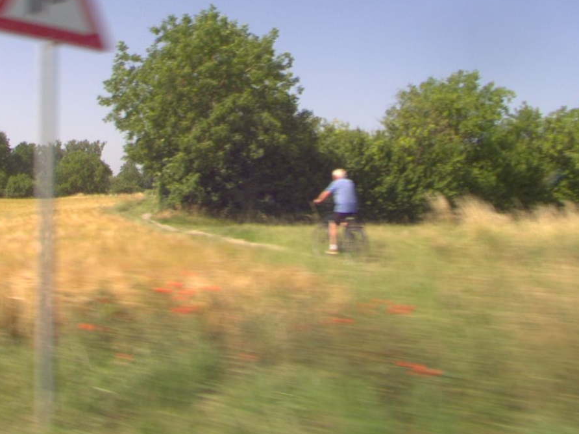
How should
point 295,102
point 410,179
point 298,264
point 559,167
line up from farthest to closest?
1. point 559,167
2. point 410,179
3. point 295,102
4. point 298,264

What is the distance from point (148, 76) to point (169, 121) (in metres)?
3.41

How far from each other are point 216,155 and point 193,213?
2.81 metres

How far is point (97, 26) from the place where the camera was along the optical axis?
3458mm

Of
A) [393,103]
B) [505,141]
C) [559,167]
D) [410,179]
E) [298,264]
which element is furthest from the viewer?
[559,167]

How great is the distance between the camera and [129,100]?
3275 centimetres

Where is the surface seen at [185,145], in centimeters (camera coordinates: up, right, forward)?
(320, -489, 2935)

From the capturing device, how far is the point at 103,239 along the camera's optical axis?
36.5 feet

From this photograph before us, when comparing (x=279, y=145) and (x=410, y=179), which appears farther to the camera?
(x=410, y=179)

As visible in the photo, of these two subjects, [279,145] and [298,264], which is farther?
[279,145]

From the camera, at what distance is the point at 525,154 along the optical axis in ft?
139

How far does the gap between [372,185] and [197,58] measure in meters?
12.0

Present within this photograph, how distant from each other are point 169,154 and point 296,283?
86.2 ft

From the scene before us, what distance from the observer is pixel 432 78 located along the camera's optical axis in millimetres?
46024

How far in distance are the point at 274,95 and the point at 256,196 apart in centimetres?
682

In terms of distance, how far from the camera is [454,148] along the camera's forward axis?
40859mm

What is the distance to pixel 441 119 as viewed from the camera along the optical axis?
4170 centimetres

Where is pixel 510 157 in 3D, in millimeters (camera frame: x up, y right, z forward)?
(3666, 13664, 42058)

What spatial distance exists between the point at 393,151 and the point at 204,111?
12.4 metres

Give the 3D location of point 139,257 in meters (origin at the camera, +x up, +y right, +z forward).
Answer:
(-0.46, -1.78, 7.46)

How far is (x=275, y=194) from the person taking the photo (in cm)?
3304

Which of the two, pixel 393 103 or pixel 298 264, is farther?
pixel 393 103

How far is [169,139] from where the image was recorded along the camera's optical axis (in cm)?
3112
